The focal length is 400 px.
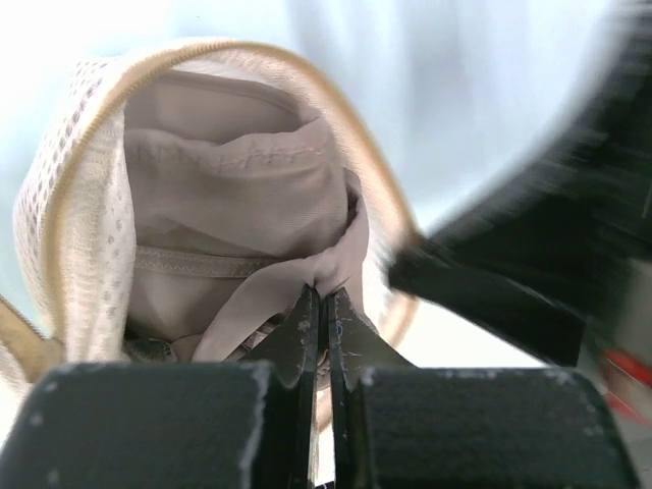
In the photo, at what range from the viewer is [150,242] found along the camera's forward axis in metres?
0.140

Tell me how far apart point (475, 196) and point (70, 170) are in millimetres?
187

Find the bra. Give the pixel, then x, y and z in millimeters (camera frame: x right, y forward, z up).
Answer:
[233,194], at (-33, 140, 18)

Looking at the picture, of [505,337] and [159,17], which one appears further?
[159,17]

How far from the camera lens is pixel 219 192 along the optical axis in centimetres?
14.0

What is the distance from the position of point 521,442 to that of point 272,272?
109 mm

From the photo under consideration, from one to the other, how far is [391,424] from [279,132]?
0.421ft

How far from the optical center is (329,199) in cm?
14.6

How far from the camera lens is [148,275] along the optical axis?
141mm

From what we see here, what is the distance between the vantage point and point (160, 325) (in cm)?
14.4

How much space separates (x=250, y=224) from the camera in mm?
141

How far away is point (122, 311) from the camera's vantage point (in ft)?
0.431

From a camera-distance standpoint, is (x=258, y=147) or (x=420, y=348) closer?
(x=258, y=147)

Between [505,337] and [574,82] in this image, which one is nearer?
[505,337]

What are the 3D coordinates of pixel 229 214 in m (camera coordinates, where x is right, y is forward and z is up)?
(-0.035, 0.140, 0.011)

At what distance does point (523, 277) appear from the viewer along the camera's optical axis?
12.2cm

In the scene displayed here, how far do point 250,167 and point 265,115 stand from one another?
0.077 ft

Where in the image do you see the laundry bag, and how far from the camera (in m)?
(71,205), 0.119 m

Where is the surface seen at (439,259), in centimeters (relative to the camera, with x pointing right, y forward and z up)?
(3.9, 13.9, -0.5)
